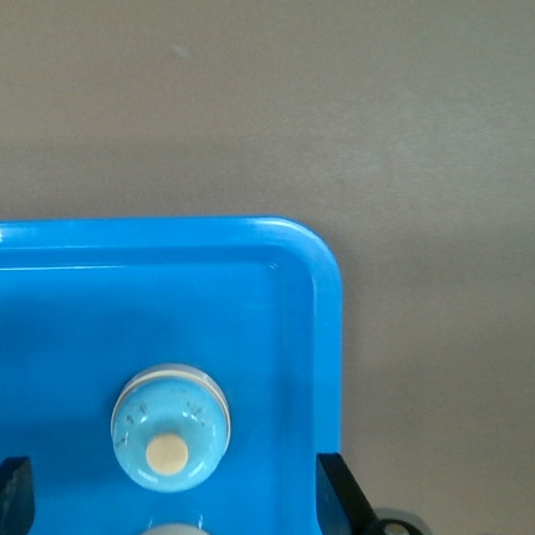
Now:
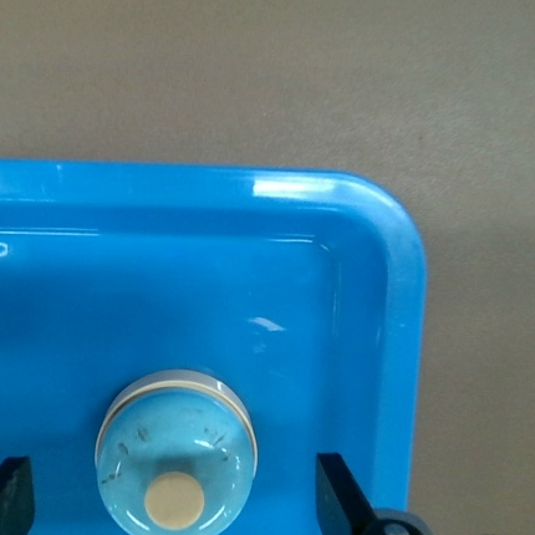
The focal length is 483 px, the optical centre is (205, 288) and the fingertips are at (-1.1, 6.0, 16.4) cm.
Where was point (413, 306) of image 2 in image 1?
[333, 309]
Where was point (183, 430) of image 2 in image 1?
[171, 405]
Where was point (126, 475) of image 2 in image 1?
[133, 439]
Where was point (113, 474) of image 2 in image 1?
[124, 438]
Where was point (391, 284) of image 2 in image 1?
[316, 293]
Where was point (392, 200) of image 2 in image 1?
[313, 234]
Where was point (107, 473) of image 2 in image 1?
[120, 437]
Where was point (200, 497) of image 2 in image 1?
[185, 452]
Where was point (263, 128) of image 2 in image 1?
[223, 183]
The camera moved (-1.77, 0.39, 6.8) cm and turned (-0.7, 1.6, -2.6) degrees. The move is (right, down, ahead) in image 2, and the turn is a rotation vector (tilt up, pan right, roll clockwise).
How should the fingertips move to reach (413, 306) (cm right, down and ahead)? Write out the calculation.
Match in image 1: (333, 309)
Lens distortion: small
Corrected for the turn = (333, 309) rotated by (0.7, -1.6, 2.6) degrees = (318, 308)
Parallax in x = 318 - 413 = -95 px
Pixels from centre = 318 - 205 = 113 px
Depth = (focal length * move right - pixels from centre * move ahead) / parallax = (483 * (-1.77) - 113 * 6.8) / (-95) = (-854.91 - 768.4) / (-95) = -1623.31 / (-95) = 17.1 cm
Right of the camera = (x - centre x) * depth / focal length = (413 - 205) * 17.1 / 483 = 7.4 cm
Down from the camera = (y - centre y) * depth / focal length = (306 - 288) * 17.1 / 483 = 0.6 cm
Offset = (right, down, depth) - fingertips = (7.4, 0.6, 17.1) - (-1.1, 6.0, 16.4) = (8.5, -5.4, 0.7) cm
Would the fingertips close on that exact spot? no
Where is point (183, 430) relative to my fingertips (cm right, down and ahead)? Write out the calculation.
Match in image 1: (171, 405)
Lens distortion: small
Corrected for the turn = (171, 405) rotated by (0.7, -1.6, 2.6) degrees = (152, 397)
Parallax in y = 397 - 430 = -33 px
Pixels from centre = 397 - 288 = 109 px
Depth = (focal length * move down - pixels from centre * move ahead) / parallax = (483 * 0.39 - 109 * 6.8) / (-33) = (188.37 - 741.2) / (-33) = -552.83 / (-33) = 16.8 cm
Right of the camera = (x - centre x) * depth / focal length = (183 - 205) * 16.8 / 483 = -0.8 cm
Down from the camera = (y - centre y) * depth / focal length = (430 - 288) * 16.8 / 483 = 4.9 cm
Offset = (right, down, depth) - fingertips = (-0.8, 4.9, 16.8) - (-1.1, 6.0, 16.4) = (0.3, -1.1, 0.4) cm
Would the fingertips close on that exact spot? maybe
